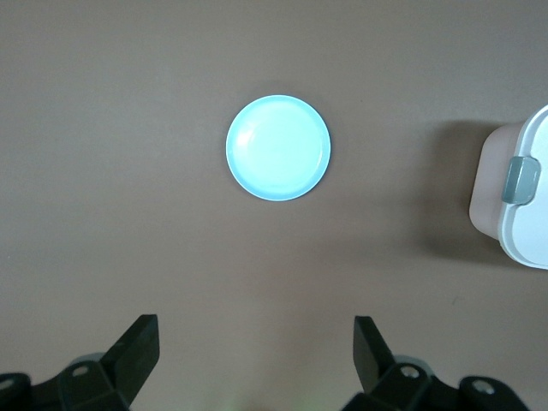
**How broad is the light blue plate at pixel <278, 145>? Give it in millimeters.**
187 mm

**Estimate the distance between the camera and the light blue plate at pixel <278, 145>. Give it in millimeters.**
599 mm

